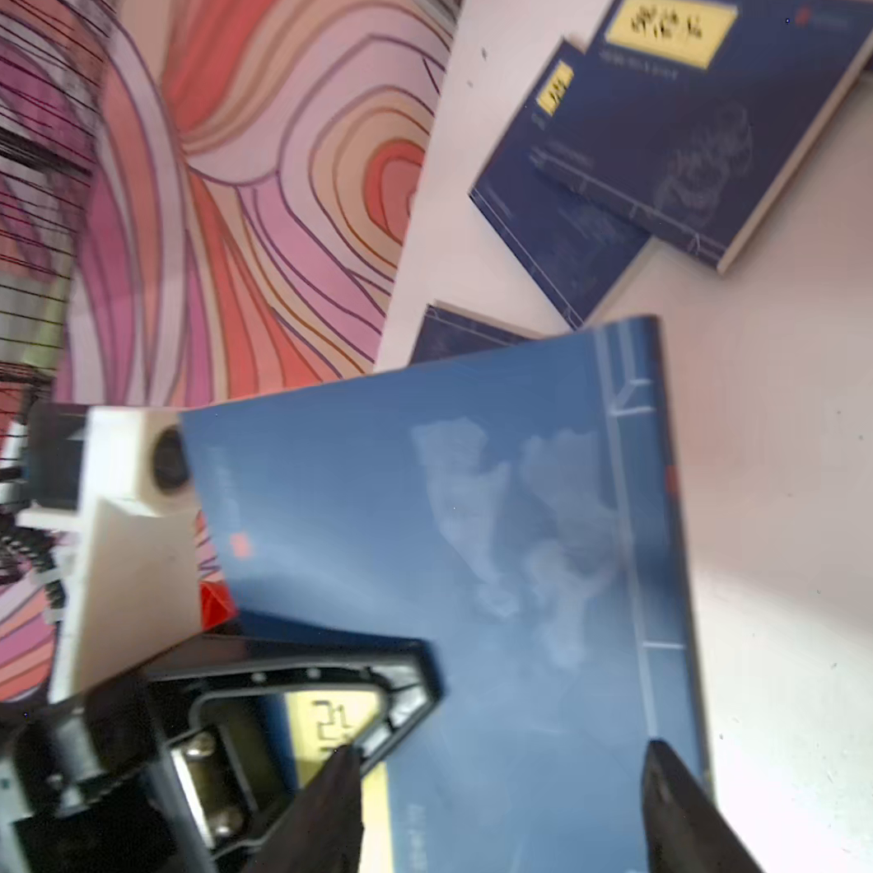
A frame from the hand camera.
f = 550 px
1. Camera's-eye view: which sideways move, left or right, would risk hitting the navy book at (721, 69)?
right
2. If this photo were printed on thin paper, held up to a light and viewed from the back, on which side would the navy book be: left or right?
left
